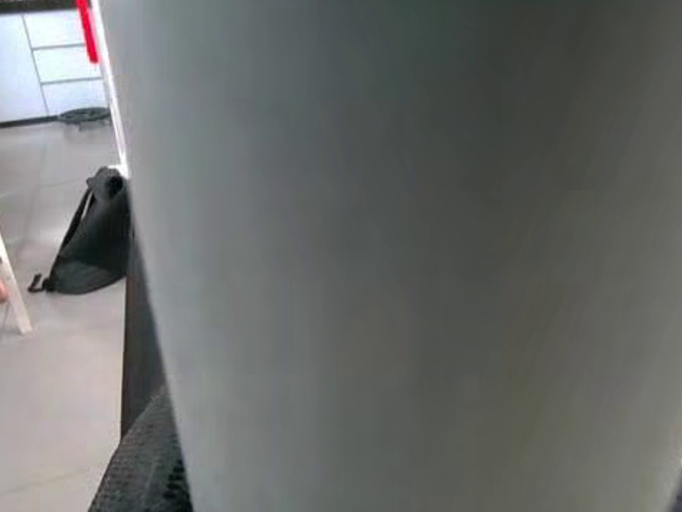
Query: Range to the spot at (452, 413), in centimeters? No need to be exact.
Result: approx. 5 cm
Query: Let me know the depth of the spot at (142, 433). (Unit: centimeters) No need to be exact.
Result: approx. 7 cm
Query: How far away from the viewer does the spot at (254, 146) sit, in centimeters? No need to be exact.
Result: approx. 4 cm
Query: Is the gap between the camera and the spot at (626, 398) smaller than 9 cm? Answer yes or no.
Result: yes
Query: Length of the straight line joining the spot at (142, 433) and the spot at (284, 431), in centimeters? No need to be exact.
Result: approx. 3 cm
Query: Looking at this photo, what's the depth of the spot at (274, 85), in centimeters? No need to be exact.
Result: approx. 4 cm
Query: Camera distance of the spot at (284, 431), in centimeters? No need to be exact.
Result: approx. 5 cm
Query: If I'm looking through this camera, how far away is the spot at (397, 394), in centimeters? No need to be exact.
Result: approx. 5 cm
